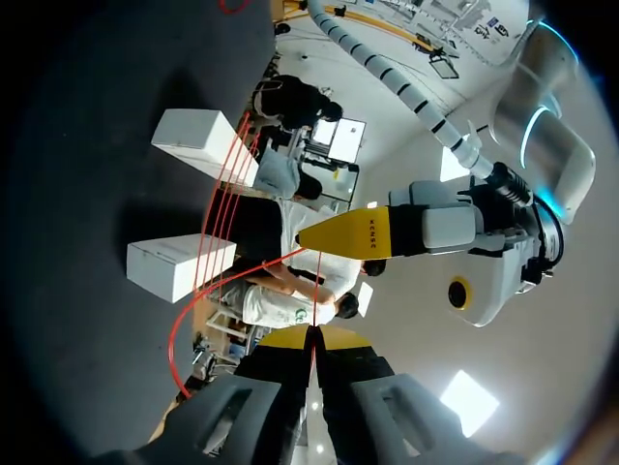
extra depth of the point at (313, 82) over the point at (400, 345) - 0.4 metres
the point at (243, 158) depth (from camera) - 0.4 metres
which farther the point at (195, 115) or the point at (397, 101) - the point at (397, 101)
